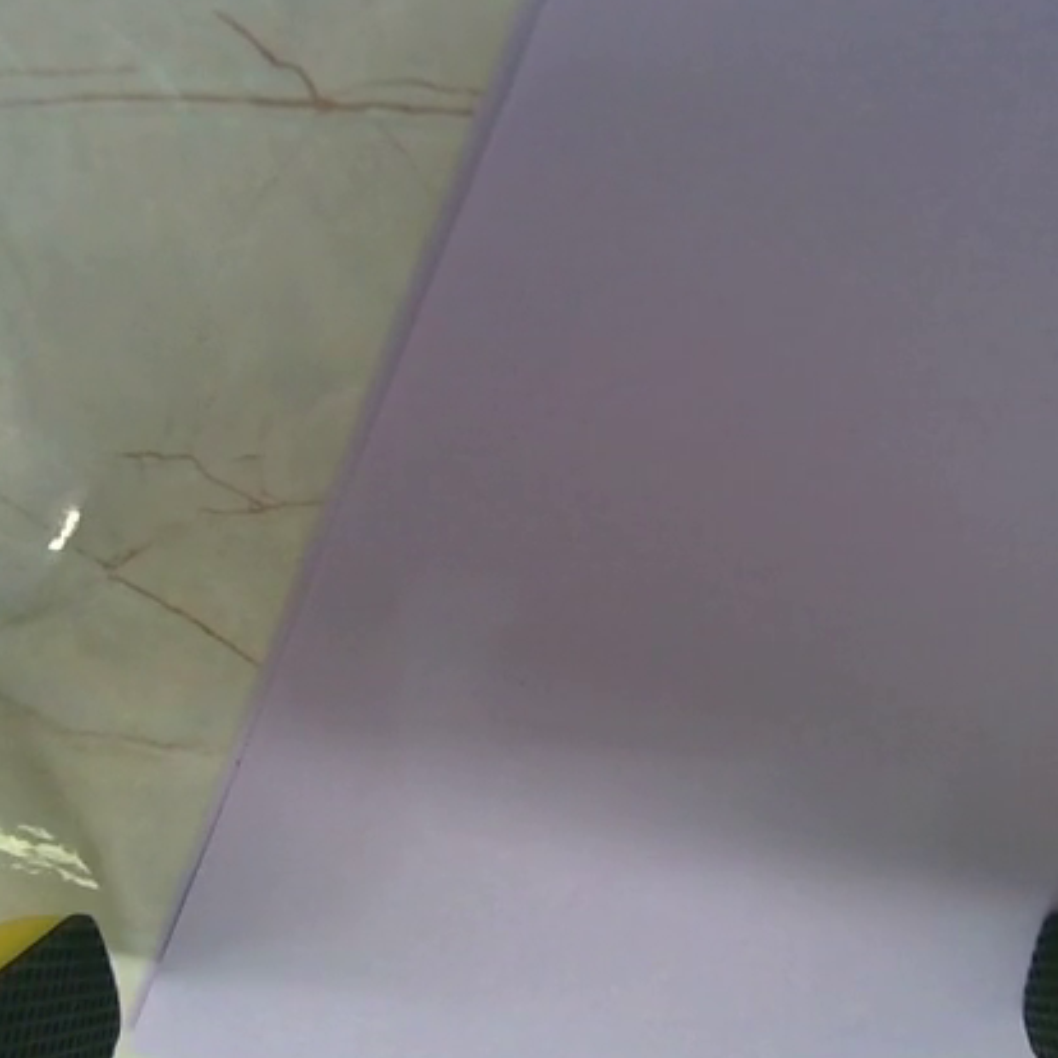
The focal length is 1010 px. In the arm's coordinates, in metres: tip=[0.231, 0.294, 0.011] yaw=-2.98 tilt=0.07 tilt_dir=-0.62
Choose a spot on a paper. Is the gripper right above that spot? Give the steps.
Paper: pixel (852, 558)
Spot straight below the gripper: (574, 948)
Error right in the image: about 0.022 m
Error up in the image: about 0.041 m
Image right, in the arm's axes = (cos(yaw), sin(yaw)) = (cos(-2.98), sin(-2.98)) = (-0.987, -0.161)
Image up, in the arm's axes = (-sin(yaw), cos(yaw)) = (0.161, -0.987)
Move = error right * image right + error up * image up = 0.022 * (-0.987, -0.161) + 0.041 * (0.161, -0.987) = (-0.015, -0.044) m
Target = tip + move = (0.231, 0.294) + (-0.015, -0.044) = (0.216, 0.250) m
Length of the move = sqrt((-0.015)^2 + (-0.044)^2) = 0.046 m
Lined up (within 0.02 m)? 0.046 >= 0.02, so no
